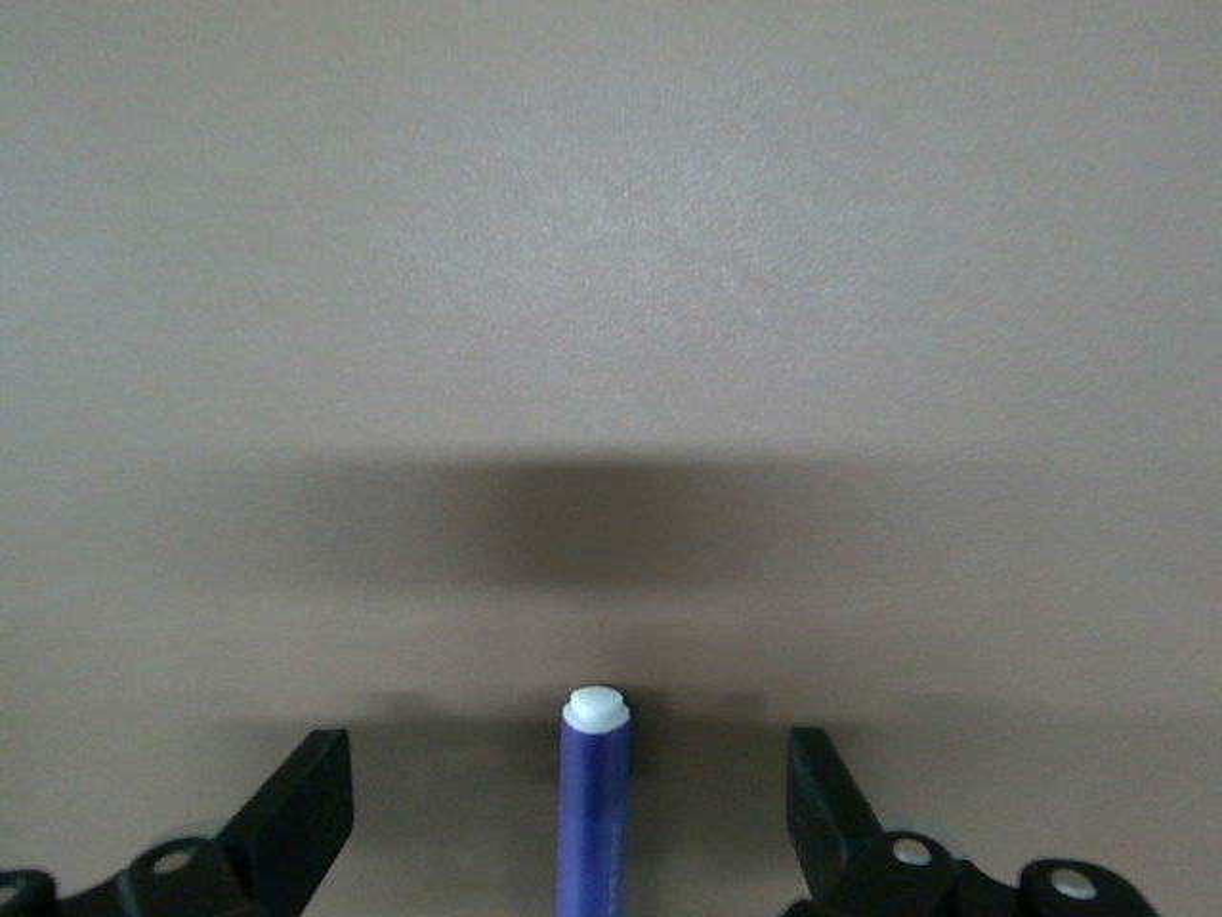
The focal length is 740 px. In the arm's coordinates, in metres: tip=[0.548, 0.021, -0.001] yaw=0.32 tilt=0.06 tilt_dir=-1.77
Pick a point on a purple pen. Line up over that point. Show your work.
Purple pen: at (596, 812)
Spot straight below the gripper: (570, 746)
Offset right in the image ≈ 0.006 m
Offset up in the image ≈ -0.013 m
Image right, in the arm's axes = (cos(yaw), sin(yaw)) = (cos(0.32), sin(0.32)) = (0.949, 0.315)
Image up, in the arm's axes = (-sin(yaw), cos(yaw)) = (-0.315, 0.949)
Move = offset right * image right + offset up * image up = 0.006 * (0.949, 0.315) + (-0.013) * (-0.315, 0.949) = (0.010, -0.010) m
Goal = tip + move = (0.548, 0.021) + (0.010, -0.010) = (0.558, 0.011) m
Length of the move = sqrt(0.010^2 + (-0.010)^2) = 0.014 m
Lined up before the move (within 0.02 m)? 0.014 < 0.02, so yes
